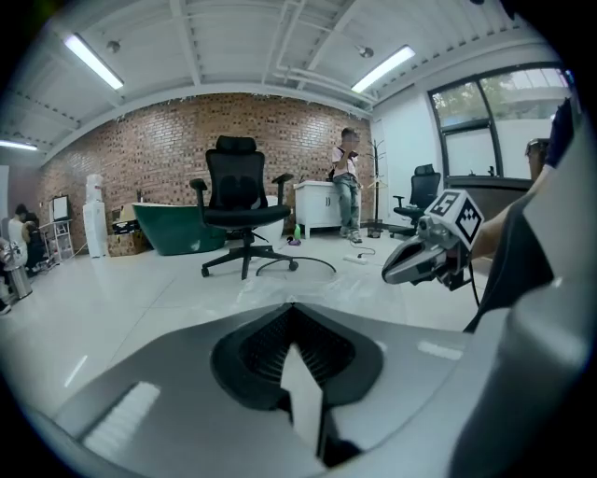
[request] How far off is the spot at <392, 219> from whoever took this picture?
[reply] 2.40 m
[request] At which pixel can you see a person, and how far away, in m?
[reply] <347, 184>, 1.72 m
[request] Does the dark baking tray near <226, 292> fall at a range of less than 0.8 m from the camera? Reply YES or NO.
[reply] I can't answer that: there isn't a dark baking tray in the photo.
